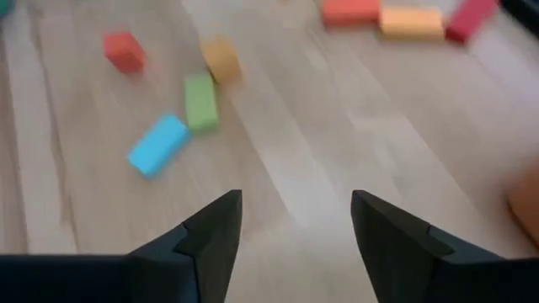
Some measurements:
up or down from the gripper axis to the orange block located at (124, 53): up
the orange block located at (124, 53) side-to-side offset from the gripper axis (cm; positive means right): -16.9
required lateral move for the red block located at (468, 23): right
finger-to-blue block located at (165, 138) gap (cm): 19.5
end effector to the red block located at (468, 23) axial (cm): 20.1
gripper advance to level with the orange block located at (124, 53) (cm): 21.8
